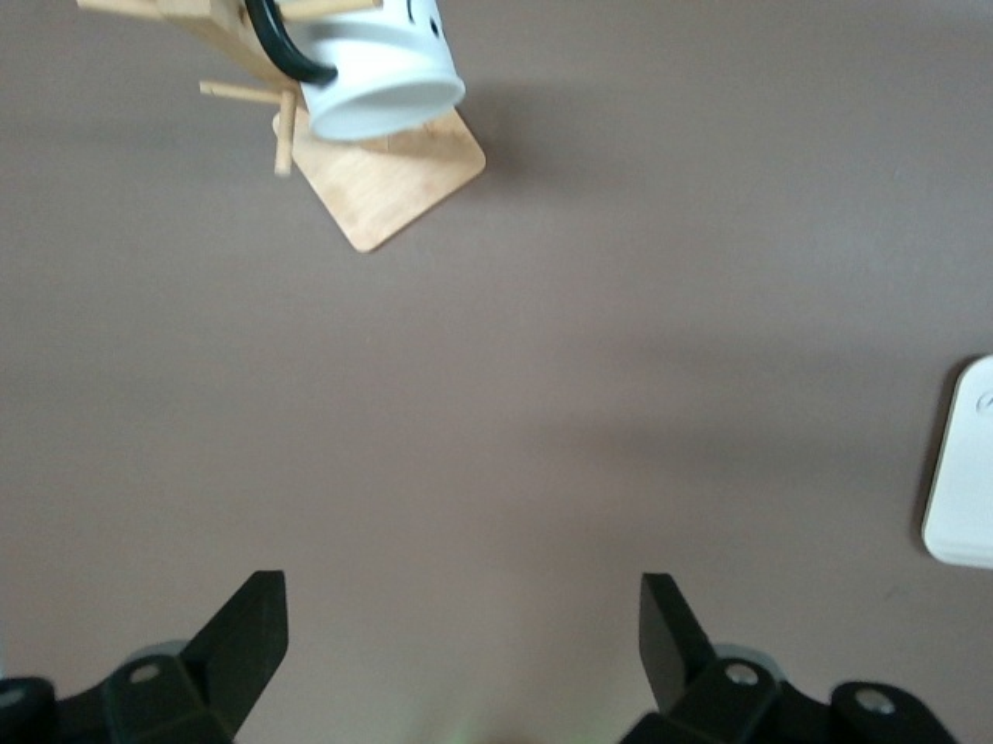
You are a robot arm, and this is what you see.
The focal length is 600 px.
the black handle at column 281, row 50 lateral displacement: left: 9.7 centimetres
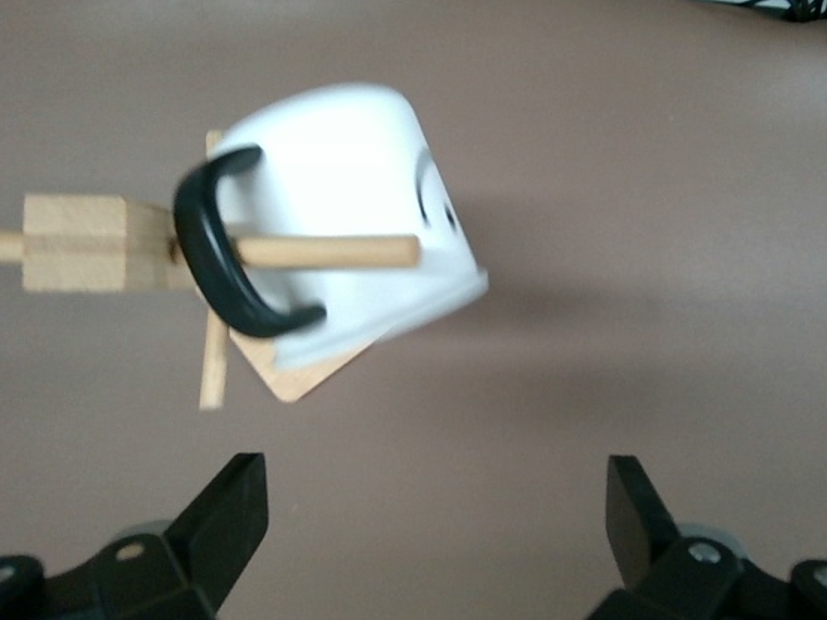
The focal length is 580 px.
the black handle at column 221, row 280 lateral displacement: left: 6.2 centimetres
